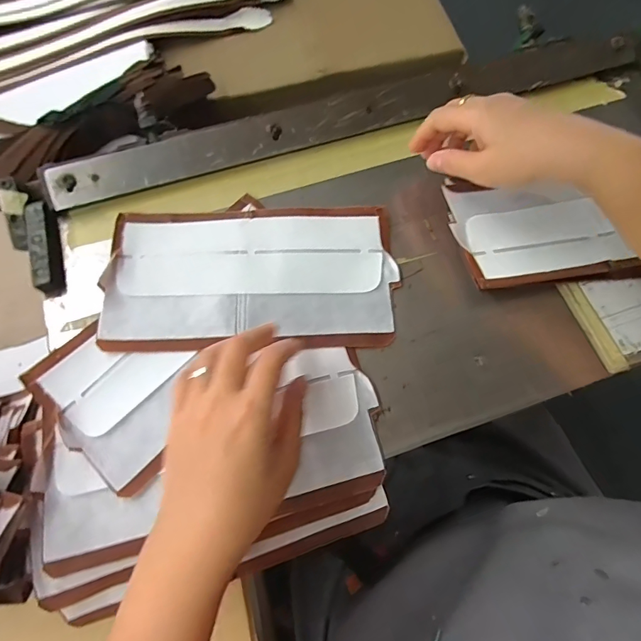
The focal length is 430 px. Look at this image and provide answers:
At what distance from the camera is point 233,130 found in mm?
381

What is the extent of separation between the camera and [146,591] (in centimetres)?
21.0

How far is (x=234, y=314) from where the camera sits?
1.106 feet

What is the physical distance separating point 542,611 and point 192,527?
168 millimetres

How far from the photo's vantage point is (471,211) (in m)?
0.364

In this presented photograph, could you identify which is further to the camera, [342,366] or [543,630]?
[342,366]

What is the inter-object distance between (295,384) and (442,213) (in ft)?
0.669

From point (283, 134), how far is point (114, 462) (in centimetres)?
30.2

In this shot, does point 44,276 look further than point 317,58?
No

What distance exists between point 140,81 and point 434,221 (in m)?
0.421

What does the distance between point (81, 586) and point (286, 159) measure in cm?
36.5

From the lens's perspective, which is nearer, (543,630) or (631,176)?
(543,630)

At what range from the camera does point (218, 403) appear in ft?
0.759

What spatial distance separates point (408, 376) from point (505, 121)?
0.191 meters

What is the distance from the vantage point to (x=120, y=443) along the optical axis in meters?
0.301

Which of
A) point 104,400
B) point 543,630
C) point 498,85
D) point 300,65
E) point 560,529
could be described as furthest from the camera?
point 300,65

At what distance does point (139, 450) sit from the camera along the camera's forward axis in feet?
0.989

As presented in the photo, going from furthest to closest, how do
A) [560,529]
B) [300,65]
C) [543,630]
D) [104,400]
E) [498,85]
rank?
[300,65] → [498,85] → [104,400] → [560,529] → [543,630]

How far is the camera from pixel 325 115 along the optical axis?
0.394 metres

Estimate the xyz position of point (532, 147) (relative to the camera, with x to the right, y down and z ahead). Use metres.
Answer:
(0.141, -0.114, 0.283)

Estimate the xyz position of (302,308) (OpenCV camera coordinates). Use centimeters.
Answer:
(-1.4, -0.9, 33.8)

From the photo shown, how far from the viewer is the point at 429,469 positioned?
0.468m

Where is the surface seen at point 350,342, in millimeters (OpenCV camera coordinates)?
(24, 17, 333)
